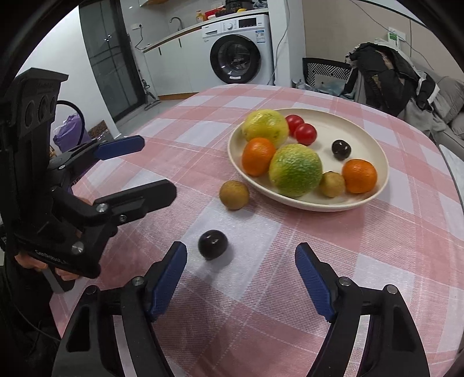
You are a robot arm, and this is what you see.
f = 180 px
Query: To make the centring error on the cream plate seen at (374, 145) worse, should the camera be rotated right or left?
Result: Left
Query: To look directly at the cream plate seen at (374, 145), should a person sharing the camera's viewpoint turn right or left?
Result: Right
